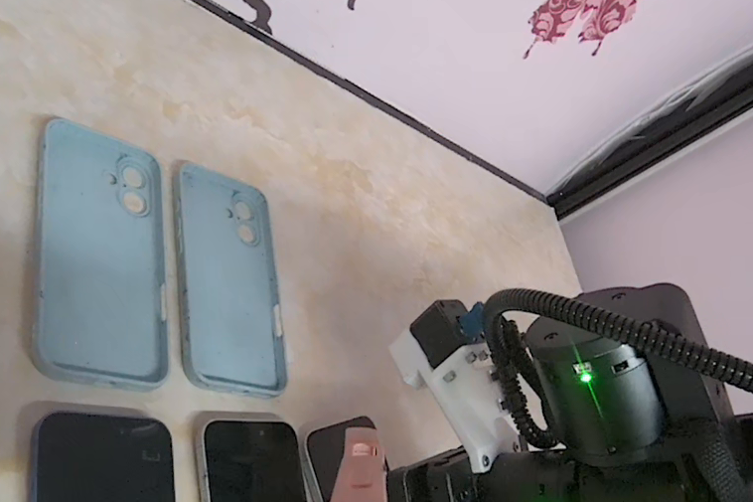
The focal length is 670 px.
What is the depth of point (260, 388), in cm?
42.1
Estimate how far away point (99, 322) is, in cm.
36.2
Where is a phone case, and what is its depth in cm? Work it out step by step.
Position in the image: (101, 204)
Edges: (38, 251), (163, 256)
Apparent size = √((163 - 38)² + (256 - 251)²) = 125 px
Actual size ≈ 7.3 cm
Depth = focal length · actual size / apparent size = 670 · 7.3 / 125 = 39.1 cm
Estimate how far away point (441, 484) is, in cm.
34.5
